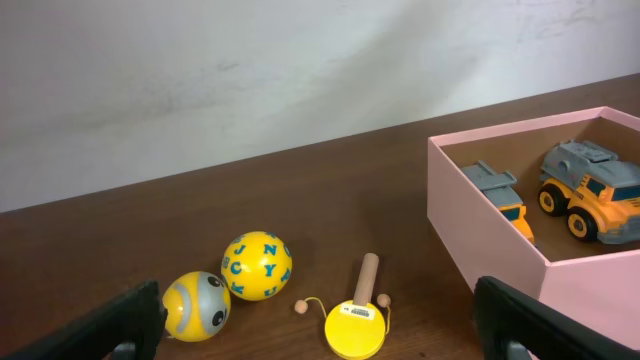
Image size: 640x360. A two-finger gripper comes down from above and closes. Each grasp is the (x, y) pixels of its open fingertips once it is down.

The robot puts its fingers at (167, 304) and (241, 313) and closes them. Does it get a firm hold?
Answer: Yes

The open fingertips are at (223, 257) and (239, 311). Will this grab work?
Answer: Yes

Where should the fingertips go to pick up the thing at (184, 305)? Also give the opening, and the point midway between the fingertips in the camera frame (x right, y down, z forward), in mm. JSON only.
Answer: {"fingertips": [[215, 266], [244, 310]], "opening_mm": 69, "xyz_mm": [-83, 95, 291]}

